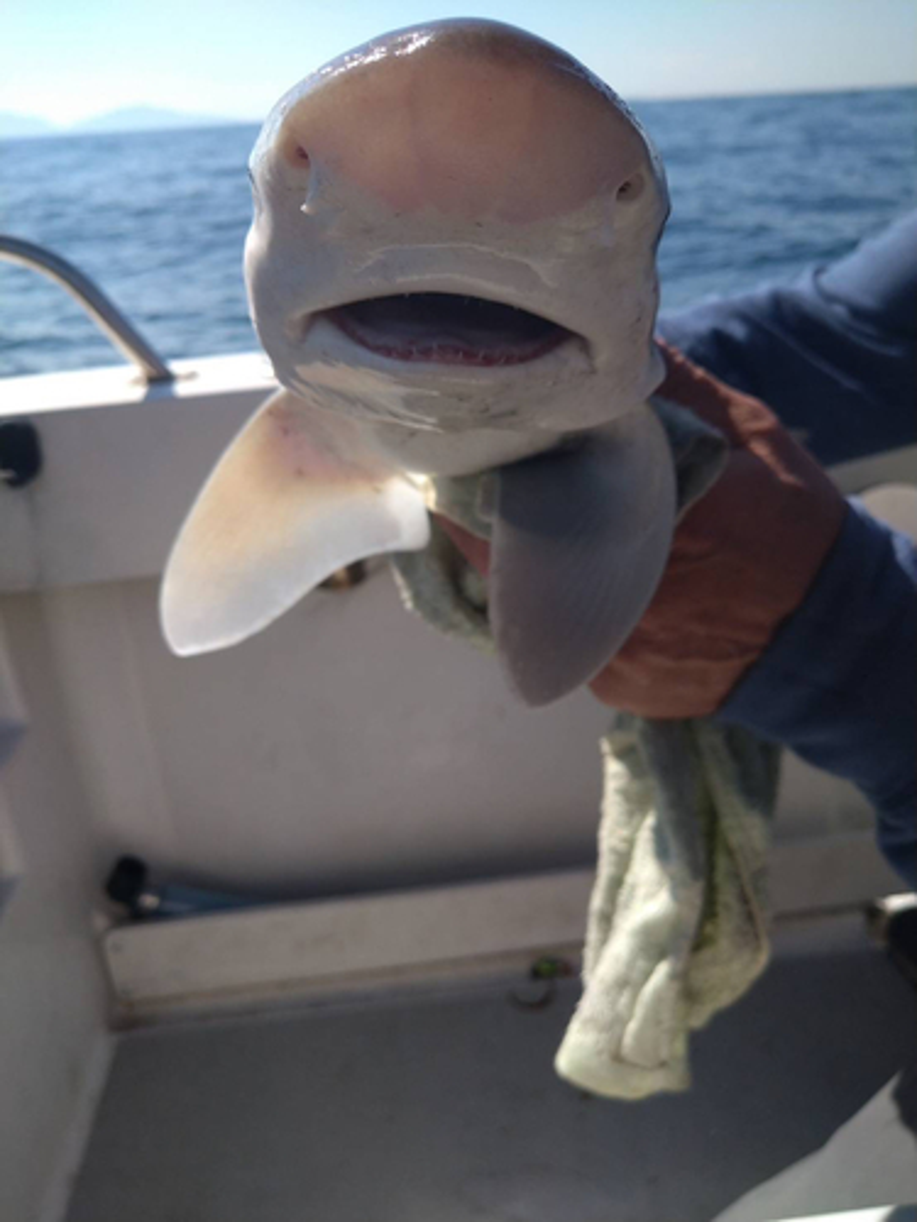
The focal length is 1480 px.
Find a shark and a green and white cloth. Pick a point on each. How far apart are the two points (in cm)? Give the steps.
Shark: pixel (446, 348), depth ~ 37.6 cm
Green and white cloth: pixel (644, 834), depth ~ 60.5 cm
Gap in the image plane ~ 17.7 cm
Depth gap = 60.5 - 37.6 = 22.9 cm
Total distance = sqrt(gap in the image plane**2 + depth gap**2) = sqrt(17.7**2 + 22.9**2) = 28.9 cm
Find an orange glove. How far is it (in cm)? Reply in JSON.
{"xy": [722, 560], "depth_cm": 53.7}
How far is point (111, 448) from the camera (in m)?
0.754
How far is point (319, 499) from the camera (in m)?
0.566
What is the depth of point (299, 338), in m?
0.397
